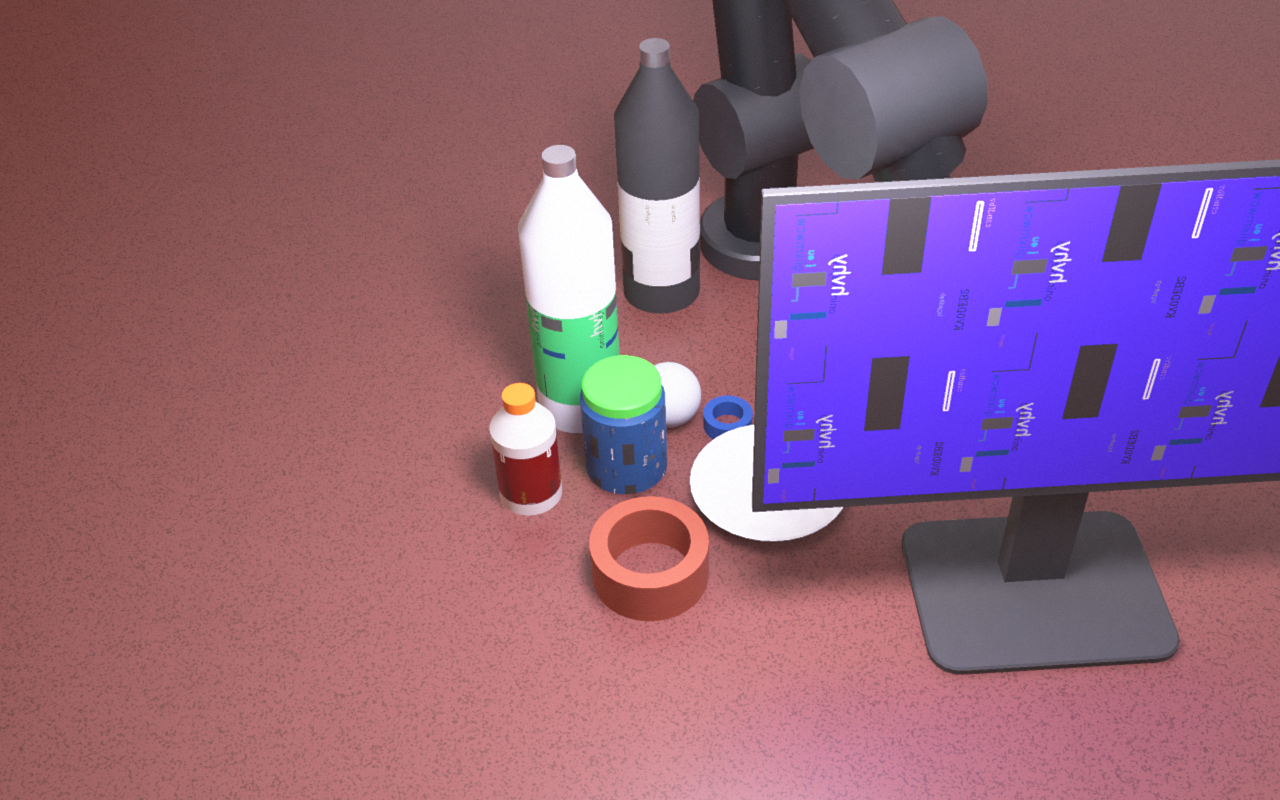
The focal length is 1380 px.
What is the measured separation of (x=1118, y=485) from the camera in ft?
3.771

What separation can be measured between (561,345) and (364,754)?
42.4cm

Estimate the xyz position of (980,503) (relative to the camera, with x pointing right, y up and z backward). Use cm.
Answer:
(32.9, -10.0, -133.0)

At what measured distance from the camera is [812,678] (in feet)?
3.912

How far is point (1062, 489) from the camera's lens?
3.771 feet

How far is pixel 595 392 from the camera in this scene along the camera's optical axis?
1.287 metres

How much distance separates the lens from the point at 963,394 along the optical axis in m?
1.066

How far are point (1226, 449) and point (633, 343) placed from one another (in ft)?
2.075

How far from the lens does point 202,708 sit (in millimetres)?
1191

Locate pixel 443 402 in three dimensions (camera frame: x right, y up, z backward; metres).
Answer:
(-0.208, -0.003, -1.458)

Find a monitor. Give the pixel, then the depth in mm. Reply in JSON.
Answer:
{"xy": [1021, 383], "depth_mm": 1061}

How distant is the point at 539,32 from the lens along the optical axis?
201.8cm

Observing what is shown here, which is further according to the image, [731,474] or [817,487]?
[731,474]

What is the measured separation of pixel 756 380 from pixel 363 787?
0.466m

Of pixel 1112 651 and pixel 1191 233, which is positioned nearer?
pixel 1191 233

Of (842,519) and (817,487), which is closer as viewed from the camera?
(817,487)

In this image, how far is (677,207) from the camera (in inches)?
57.26

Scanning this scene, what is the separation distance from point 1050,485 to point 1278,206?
0.976 feet

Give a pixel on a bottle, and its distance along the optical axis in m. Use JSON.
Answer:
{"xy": [658, 186], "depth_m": 1.430}
